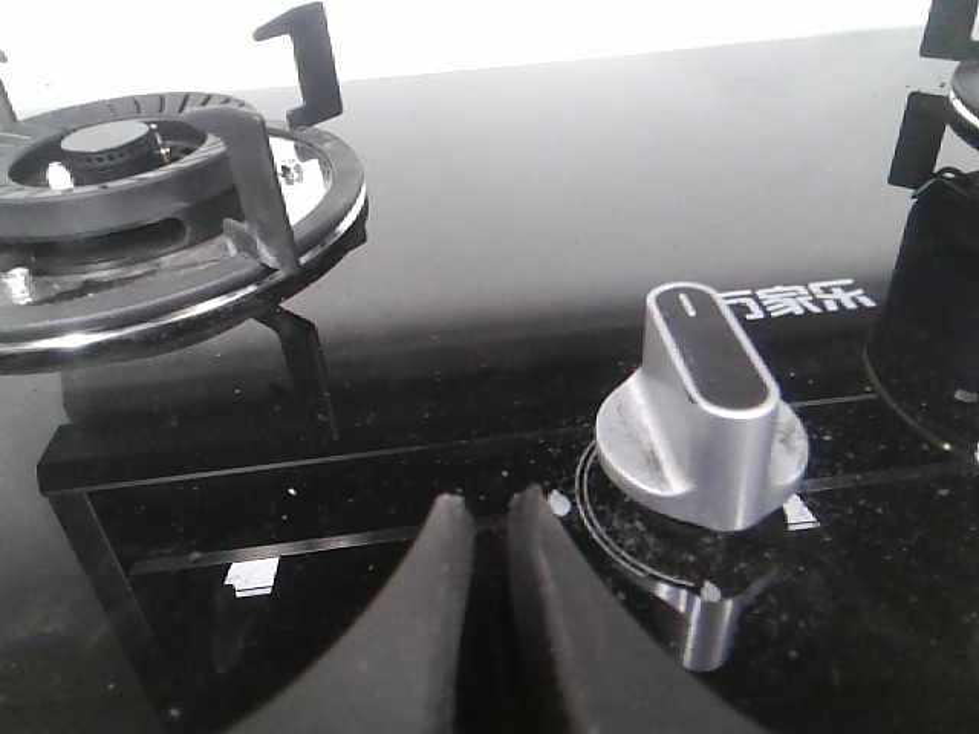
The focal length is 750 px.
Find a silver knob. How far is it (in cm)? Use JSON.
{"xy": [705, 419], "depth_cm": 13.2}
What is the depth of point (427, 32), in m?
0.548
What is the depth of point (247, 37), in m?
0.522
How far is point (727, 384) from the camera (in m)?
0.134
